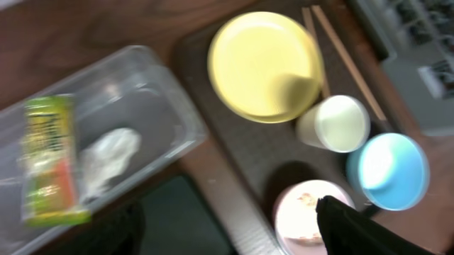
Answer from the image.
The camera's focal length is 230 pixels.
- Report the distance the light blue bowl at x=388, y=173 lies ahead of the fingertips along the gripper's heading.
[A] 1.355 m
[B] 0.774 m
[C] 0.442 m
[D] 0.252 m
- D
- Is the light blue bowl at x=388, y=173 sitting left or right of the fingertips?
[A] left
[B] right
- B
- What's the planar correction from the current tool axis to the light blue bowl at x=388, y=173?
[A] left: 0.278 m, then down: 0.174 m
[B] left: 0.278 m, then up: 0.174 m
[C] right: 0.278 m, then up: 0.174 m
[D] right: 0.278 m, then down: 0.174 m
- D
